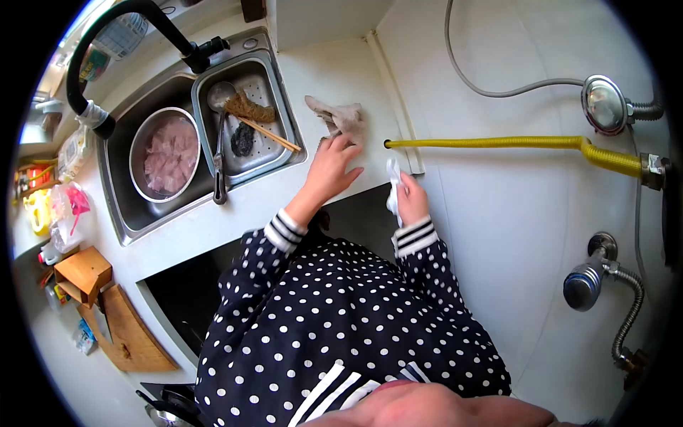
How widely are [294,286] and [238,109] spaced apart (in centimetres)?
47.9

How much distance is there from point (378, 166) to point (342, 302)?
34.2 cm

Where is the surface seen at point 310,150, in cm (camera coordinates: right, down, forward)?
(-7.8, -14.9, 46.7)

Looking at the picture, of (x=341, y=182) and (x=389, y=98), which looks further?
(x=389, y=98)

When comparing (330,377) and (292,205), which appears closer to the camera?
(330,377)

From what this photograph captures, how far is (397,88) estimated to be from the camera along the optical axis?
0.454 m

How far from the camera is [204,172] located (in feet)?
1.675

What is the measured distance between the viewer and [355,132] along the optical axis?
44.6 cm

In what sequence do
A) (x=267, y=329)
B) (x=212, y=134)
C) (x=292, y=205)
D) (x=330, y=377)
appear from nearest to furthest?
(x=330, y=377)
(x=267, y=329)
(x=292, y=205)
(x=212, y=134)

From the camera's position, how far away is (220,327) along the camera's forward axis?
0.198 meters

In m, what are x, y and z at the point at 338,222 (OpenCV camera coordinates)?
(-0.046, 0.028, 1.352)

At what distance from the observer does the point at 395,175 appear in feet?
1.371

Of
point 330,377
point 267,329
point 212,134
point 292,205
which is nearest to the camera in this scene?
point 330,377

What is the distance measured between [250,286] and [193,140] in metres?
0.533

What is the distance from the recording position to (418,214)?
1.245ft

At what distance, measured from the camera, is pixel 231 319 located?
0.213 m

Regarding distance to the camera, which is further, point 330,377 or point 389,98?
point 389,98

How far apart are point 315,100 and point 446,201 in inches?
14.67

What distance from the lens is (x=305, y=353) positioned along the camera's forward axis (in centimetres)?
19.1

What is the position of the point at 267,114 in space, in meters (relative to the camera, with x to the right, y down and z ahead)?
(-0.203, -0.268, 0.496)

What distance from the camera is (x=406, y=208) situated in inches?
15.42

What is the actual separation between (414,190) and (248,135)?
0.439 metres

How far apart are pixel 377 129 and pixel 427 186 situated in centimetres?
18.7
